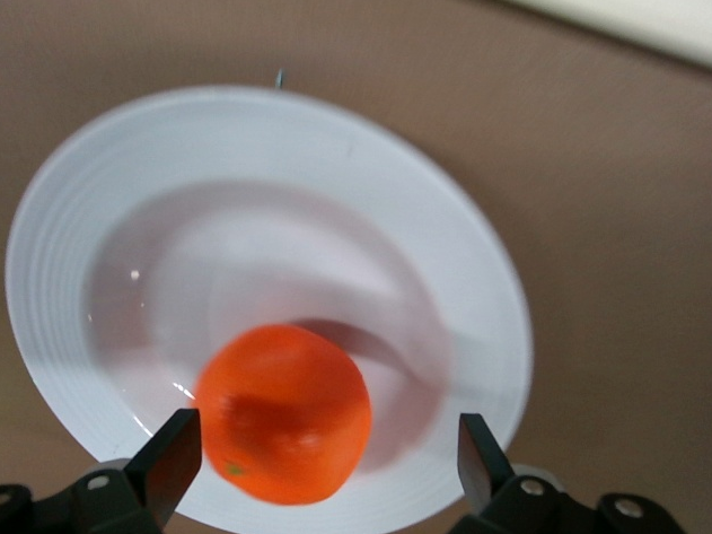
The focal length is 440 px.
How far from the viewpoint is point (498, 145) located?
16.4 centimetres

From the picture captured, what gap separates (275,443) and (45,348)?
4.81 inches

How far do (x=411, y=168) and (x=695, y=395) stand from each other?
17.0 cm

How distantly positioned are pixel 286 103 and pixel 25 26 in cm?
11.6

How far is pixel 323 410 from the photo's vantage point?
0.519ft

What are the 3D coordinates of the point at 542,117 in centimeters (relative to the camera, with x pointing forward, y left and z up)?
(15.9, -6.8, 5.4)

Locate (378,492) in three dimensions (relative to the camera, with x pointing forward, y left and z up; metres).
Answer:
(0.218, -0.011, -0.114)

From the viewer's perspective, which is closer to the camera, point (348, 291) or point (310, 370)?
point (310, 370)

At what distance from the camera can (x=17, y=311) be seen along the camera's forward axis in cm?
18.6

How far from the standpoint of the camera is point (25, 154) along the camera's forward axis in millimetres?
192

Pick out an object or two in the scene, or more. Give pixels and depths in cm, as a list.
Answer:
- plate [275,186]: 16.4 cm
- orange [283,414]: 15.4 cm

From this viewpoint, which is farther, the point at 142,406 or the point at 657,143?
the point at 142,406

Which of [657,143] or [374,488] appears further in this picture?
[374,488]

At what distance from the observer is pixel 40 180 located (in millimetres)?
159

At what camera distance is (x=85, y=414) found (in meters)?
0.211

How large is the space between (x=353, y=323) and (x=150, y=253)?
0.092m

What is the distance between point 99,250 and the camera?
0.179 m

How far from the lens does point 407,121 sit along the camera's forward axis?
6.52 inches
